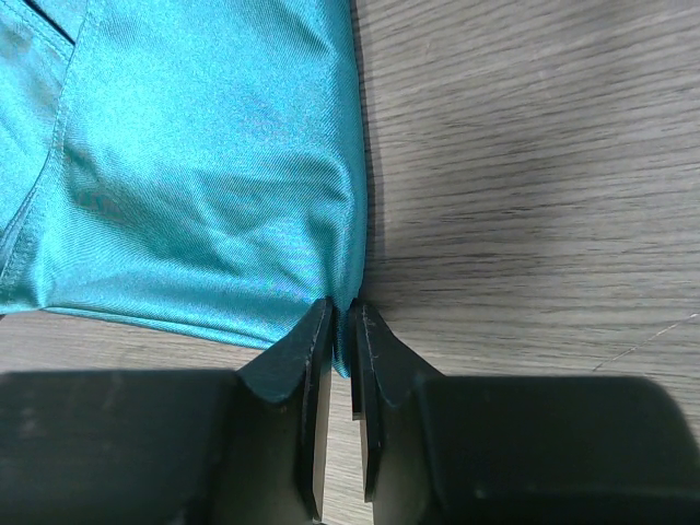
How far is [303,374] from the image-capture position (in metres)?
0.083

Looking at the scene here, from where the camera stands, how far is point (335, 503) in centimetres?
21.1

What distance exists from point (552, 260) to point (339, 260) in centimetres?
6.2

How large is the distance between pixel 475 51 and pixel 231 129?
3.11 inches

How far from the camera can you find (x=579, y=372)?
0.404 ft

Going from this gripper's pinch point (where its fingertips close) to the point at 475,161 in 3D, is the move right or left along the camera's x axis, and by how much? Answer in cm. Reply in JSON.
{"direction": "right", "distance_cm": 3.5}

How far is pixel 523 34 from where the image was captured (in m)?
0.096

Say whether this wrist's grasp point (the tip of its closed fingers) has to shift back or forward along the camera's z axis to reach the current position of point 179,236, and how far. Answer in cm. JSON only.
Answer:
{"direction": "forward", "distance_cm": 2.2}

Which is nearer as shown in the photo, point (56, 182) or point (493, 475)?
point (493, 475)

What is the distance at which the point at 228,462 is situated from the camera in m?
0.042

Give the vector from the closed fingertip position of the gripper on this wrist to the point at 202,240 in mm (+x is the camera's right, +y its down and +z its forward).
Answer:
(-55, -26, 16)

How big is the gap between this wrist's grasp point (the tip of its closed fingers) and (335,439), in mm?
73

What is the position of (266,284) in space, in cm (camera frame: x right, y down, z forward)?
(-3.2, 0.9, 15.9)

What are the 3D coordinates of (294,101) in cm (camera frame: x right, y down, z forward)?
(-1.7, -4.7, 12.5)

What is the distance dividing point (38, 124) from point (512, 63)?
19.9cm

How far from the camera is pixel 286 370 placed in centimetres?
8.5

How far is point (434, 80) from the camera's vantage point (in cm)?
10.9

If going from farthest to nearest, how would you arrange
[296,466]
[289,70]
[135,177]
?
[135,177], [289,70], [296,466]

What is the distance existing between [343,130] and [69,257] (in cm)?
16.7

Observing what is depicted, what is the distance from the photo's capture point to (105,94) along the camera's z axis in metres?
0.161

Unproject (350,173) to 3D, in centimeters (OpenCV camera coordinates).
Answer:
(0.0, -2.6, 12.6)

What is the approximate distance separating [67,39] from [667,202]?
0.203 metres

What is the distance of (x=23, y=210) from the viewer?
214 mm

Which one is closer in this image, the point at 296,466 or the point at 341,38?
the point at 296,466

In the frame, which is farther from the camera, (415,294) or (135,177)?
(135,177)

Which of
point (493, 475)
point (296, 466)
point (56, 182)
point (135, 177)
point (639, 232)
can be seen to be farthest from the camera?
point (56, 182)

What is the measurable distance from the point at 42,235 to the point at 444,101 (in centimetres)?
21.2
